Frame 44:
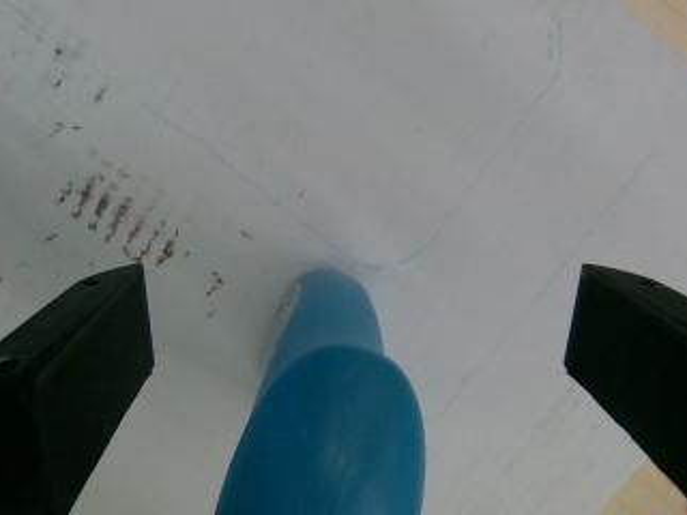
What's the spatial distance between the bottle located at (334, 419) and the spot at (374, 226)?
16.8 cm.
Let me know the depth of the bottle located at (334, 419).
11.6 cm.
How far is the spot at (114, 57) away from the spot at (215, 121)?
6.5 cm.
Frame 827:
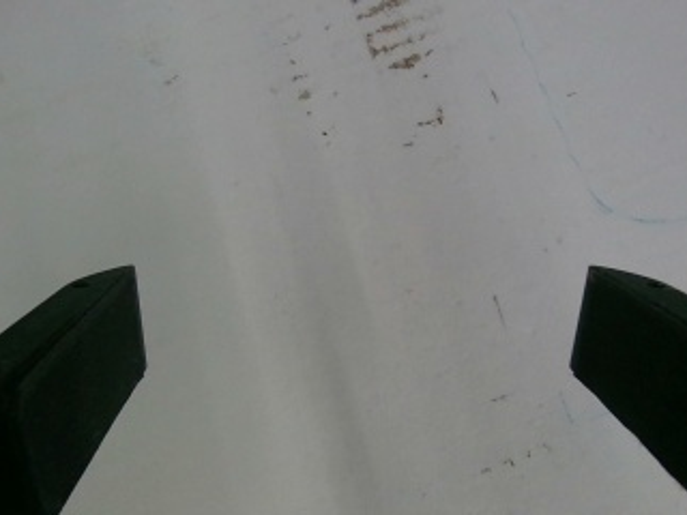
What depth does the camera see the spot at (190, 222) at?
22.0 cm.
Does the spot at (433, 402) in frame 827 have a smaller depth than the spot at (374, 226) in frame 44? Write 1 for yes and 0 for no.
1
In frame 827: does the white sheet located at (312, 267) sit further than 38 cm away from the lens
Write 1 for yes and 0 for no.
0
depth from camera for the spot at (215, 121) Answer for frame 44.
25.8 cm.
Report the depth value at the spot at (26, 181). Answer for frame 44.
25.4 cm.
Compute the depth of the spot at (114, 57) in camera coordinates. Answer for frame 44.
25.0 cm.
